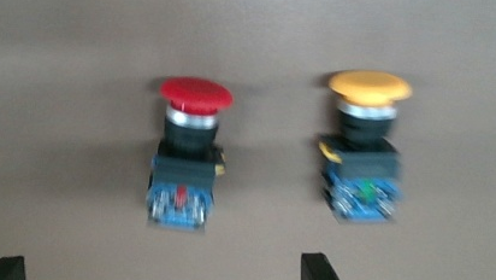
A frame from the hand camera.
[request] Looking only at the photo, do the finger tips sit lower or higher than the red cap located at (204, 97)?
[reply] In the photo, the finger tips appear lower than the red cap located at (204, 97).
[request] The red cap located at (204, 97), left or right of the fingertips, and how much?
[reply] Approximately 1.6 cm to the right.
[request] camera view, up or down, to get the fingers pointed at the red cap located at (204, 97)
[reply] Up, in the image.
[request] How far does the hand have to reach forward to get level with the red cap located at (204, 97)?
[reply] 7.5 cm in the pointing direction.
